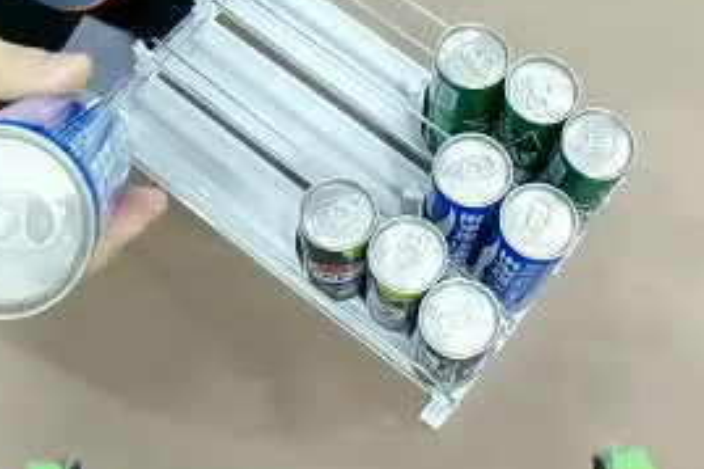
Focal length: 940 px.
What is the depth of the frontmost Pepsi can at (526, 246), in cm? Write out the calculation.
Physical size ~ 4.2 cm
Edges: (498, 236), (559, 259)
Size in pixels = sqrt((559 - 498)**2 + (259 - 236)**2) = 65 px
Depth = focal length * physical size / size in pixels = 940 * 4.2 / 65 = 60.7 cm
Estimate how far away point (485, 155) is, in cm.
60.5
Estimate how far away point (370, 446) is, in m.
0.674
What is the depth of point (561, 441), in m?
0.675
